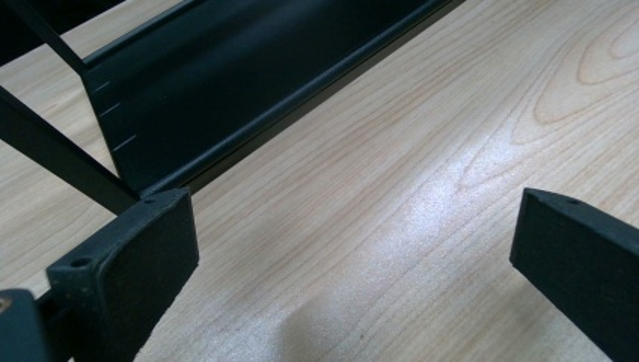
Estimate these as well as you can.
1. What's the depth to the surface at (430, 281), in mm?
160
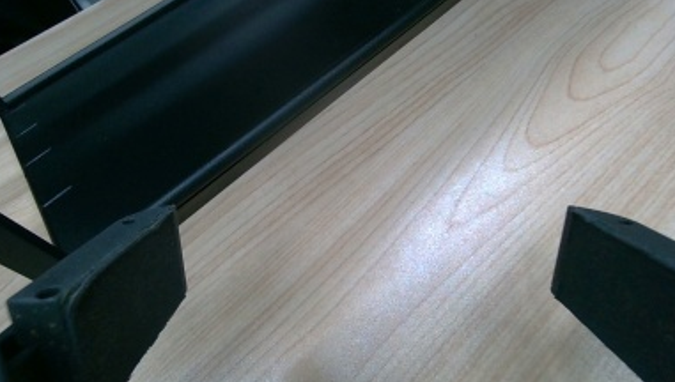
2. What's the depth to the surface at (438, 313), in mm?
165
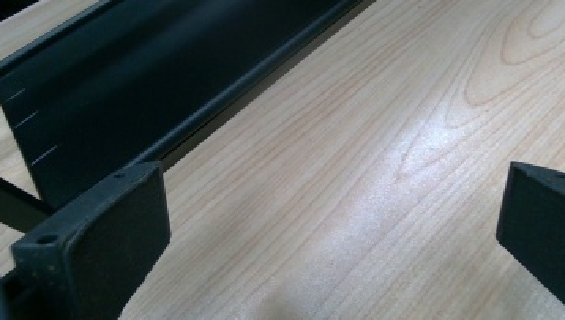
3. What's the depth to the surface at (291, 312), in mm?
161
